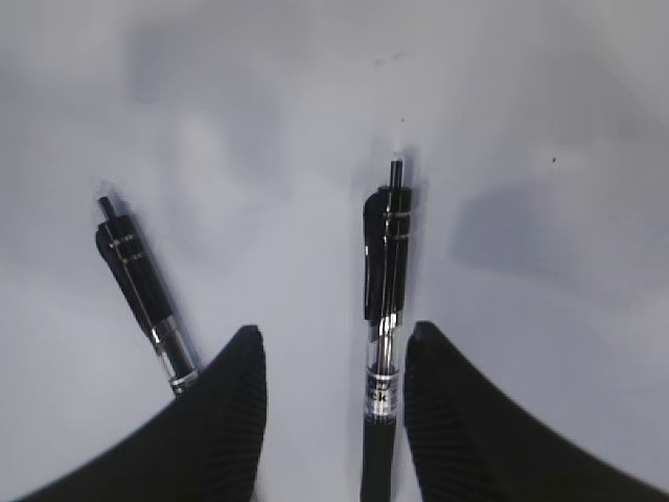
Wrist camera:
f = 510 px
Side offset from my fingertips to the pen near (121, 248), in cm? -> Left: 7.7 cm
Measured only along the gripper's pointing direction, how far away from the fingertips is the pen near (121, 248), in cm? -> Approx. 7.6 cm
